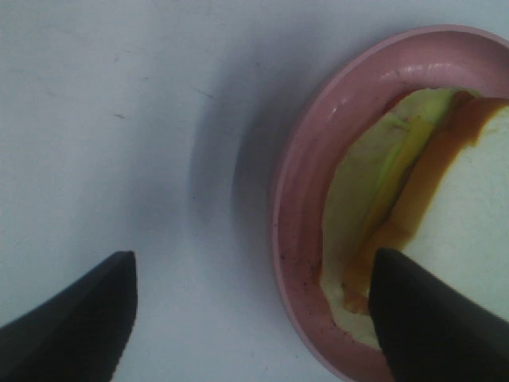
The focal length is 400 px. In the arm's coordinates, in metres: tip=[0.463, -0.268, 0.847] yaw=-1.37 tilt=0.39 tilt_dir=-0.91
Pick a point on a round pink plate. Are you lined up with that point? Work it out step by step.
Round pink plate: at (306, 167)
Spot straight below the gripper: (187, 202)
Error right in the picture: about 0.064 m
Error up in the picture: about 0.017 m
Picture right, in the arm's axes = (cos(yaw), sin(yaw)) = (cos(-1.37), sin(-1.37)) = (0.199, -0.980)
Picture up, in the arm's axes = (-sin(yaw), cos(yaw)) = (0.980, 0.199)
Move = error right * picture right + error up * picture up = 0.064 * (0.199, -0.980) + 0.017 * (0.980, 0.199) = (0.029, -0.059) m
New position = tip + move = (0.463, -0.268) + (0.029, -0.059) = (0.492, -0.327) m
Length of the move = sqrt(0.029^2 + (-0.059)^2) = 0.066 m
Lined up (within 0.02 m)? 0.066 >= 0.02, so no
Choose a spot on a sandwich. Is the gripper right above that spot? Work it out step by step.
Sandwich: at (469, 200)
Spot straight below the gripper: (187, 202)
Error right in the picture: about 0.130 m
Error up in the picture: about 0.004 m
Picture right, in the arm's axes = (cos(yaw), sin(yaw)) = (cos(-1.37), sin(-1.37)) = (0.199, -0.980)
Picture up, in the arm's axes = (-sin(yaw), cos(yaw)) = (0.980, 0.199)
Move = error right * picture right + error up * picture up = 0.130 * (0.199, -0.980) + 0.004 * (0.980, 0.199) = (0.030, -0.127) m
New position = tip + move = (0.463, -0.268) + (0.030, -0.127) = (0.493, -0.395) m
Length of the move = sqrt(0.030^2 + (-0.127)^2) = 0.130 m
Lined up (within 0.02 m)? 0.130 >= 0.02, so no
